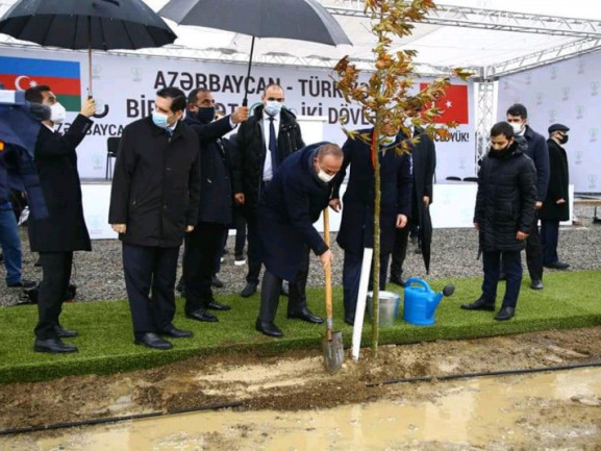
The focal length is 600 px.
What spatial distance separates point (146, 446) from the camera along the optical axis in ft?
10.0

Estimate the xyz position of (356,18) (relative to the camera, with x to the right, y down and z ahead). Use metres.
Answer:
(0.96, -3.55, 10.27)

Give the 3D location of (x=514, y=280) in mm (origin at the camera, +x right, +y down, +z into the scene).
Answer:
(1818, 470, 5079)

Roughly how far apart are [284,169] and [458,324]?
1.96 meters

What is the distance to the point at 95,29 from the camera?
4.84 metres

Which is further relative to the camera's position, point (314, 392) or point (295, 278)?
point (295, 278)

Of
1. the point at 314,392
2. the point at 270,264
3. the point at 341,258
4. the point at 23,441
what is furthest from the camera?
the point at 341,258

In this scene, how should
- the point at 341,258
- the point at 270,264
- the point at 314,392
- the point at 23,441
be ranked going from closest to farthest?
1. the point at 23,441
2. the point at 314,392
3. the point at 270,264
4. the point at 341,258

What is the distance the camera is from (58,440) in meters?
3.10

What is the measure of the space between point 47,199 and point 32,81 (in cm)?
853

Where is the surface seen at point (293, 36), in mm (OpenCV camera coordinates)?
(-49, -1281, 4084)

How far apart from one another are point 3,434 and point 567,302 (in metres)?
4.75

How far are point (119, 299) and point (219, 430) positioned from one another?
2809mm

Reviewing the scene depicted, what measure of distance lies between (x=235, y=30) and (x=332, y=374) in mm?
2361

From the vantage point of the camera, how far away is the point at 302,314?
4.90m

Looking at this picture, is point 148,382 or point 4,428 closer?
point 4,428

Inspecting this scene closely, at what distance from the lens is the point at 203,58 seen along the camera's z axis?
12267 millimetres

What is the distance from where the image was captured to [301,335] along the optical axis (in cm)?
448

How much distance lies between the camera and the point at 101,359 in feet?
12.8

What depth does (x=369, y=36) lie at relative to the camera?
38.6ft

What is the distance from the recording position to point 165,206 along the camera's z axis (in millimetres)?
4045

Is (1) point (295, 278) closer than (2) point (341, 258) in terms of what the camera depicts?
Yes

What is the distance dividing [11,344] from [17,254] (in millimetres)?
2088
